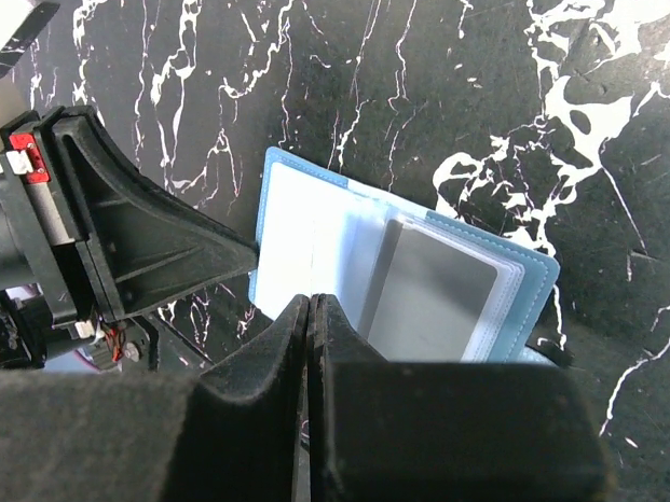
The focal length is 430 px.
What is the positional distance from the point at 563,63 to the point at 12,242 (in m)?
0.23

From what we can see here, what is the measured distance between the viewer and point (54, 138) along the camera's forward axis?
174 mm

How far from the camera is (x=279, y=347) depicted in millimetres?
95

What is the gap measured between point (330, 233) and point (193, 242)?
0.251 ft

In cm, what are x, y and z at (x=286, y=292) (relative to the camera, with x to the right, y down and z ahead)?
(-2.8, 2.4, 24.3)

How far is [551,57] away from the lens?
0.485 ft

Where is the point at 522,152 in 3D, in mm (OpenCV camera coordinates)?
(72, -38, 161)

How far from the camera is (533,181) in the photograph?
162mm

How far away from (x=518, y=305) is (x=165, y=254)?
0.17m

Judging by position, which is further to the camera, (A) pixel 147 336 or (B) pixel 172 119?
(A) pixel 147 336

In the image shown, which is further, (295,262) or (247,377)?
(295,262)

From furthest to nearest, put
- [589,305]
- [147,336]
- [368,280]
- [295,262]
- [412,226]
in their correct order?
[147,336]
[295,262]
[368,280]
[412,226]
[589,305]

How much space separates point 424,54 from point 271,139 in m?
0.10

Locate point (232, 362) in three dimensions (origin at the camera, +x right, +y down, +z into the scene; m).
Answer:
(-0.021, 0.023, 0.087)

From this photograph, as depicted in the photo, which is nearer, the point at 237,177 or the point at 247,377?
the point at 247,377

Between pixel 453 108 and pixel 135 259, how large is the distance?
171mm

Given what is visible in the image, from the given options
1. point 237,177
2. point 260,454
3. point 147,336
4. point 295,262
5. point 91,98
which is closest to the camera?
point 260,454

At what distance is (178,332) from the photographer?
351 millimetres

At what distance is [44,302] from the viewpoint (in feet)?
1.24

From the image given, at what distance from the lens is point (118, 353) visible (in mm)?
420

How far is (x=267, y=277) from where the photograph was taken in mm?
250

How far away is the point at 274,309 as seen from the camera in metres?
0.25

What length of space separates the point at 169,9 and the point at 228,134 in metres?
0.09
